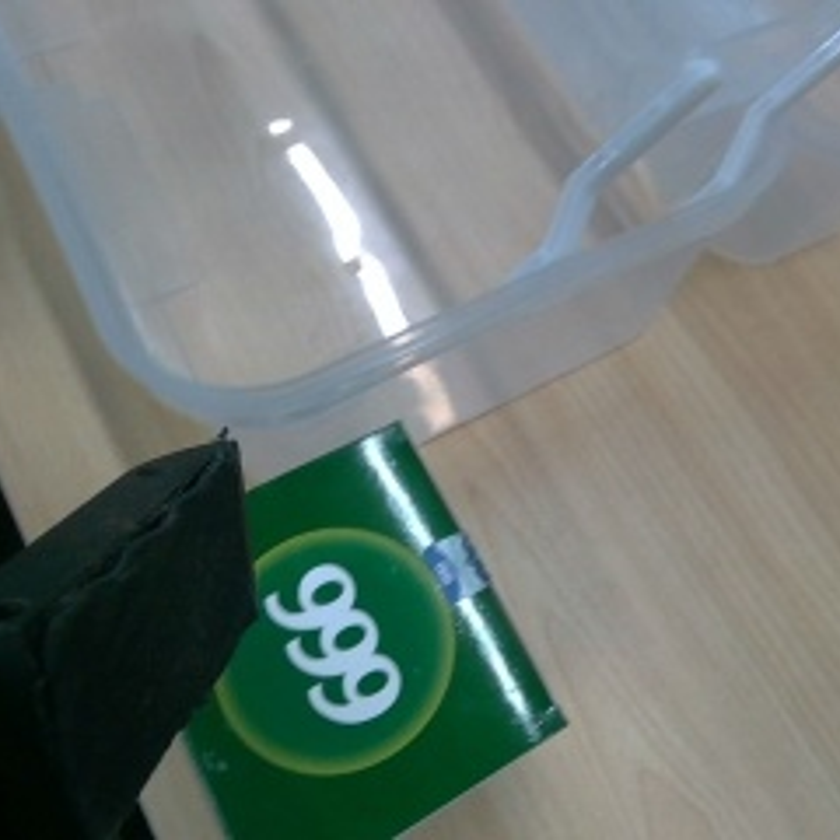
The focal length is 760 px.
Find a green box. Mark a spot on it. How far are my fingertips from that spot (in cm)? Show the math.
Where the fingertips would meet: pixel (597, 463), depth ≈ 11.2 cm
Green box: pixel (383, 698), depth ≈ 17.0 cm
Ahead = object depth - fingertip depth = 17.0 - 11.2 = 5.8 cm
Right of the fingertips ≈ -4.3 cm
Down from the fingertips ≈ 5.6 cm
Total distance = sqrt(ahead^2 + right^2 + down^2) = sqrt(5.8^2 + (-4.3)^2 + 5.6^2) = 9.1 cm
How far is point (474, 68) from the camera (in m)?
0.331
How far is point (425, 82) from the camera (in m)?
0.324
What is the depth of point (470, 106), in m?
0.324
